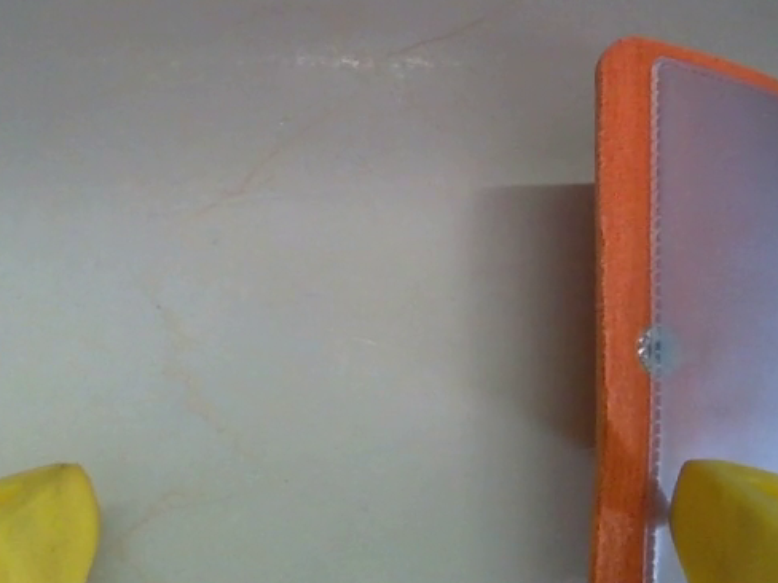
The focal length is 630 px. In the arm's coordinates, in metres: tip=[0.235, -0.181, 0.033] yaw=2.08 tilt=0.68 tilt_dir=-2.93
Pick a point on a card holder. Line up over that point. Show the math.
Card holder: at (622, 279)
Spot straight below the gripper: (359, 478)
Offset right in the image ~ 0.036 m
Offset up in the image ~ 0.032 m
Image right, in the arm's axes = (cos(yaw), sin(yaw)) = (cos(2.08), sin(2.08)) = (-0.487, 0.873)
Image up, in the arm's axes = (-sin(yaw), cos(yaw)) = (-0.873, -0.487)
Move = offset right * image right + offset up * image up = 0.036 * (-0.487, 0.873) + 0.032 * (-0.873, -0.487) = (-0.045, 0.016) m
Goal = tip + move = (0.235, -0.181) + (-0.045, 0.016) = (0.190, -0.165) m
Length of the move = sqrt((-0.045)**2 + 0.016**2) = 0.048 m
Lined up before moving (within 0.02 m)? 0.048 >= 0.02, so no
